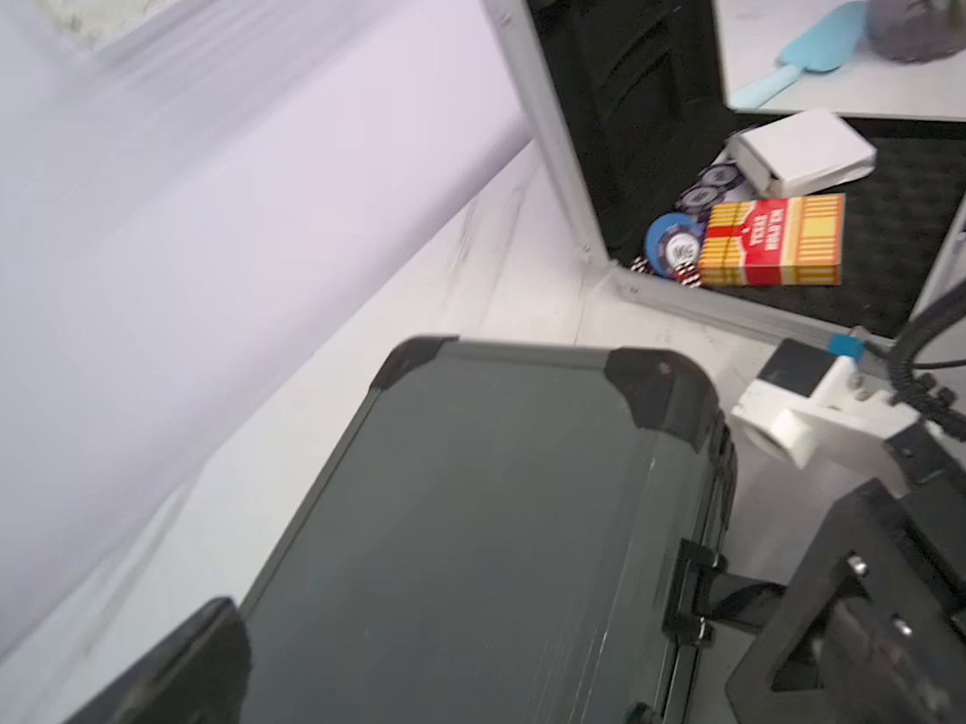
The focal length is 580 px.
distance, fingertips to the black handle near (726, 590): 168 mm.
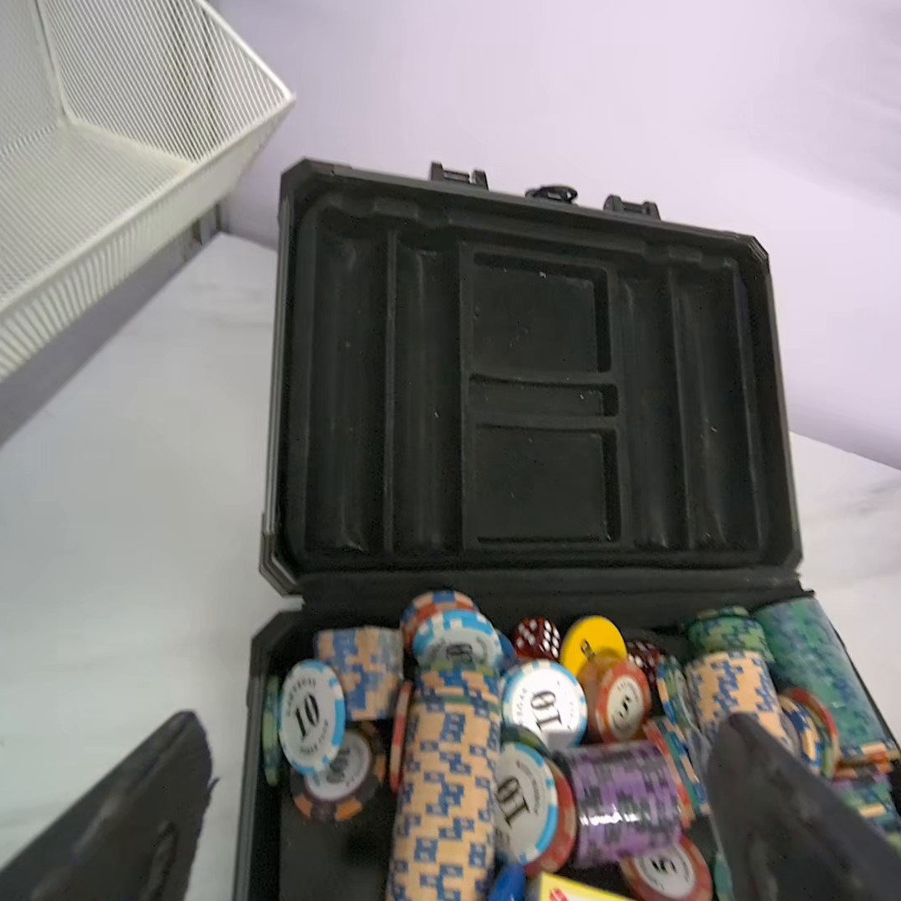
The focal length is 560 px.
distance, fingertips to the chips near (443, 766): 150 mm.
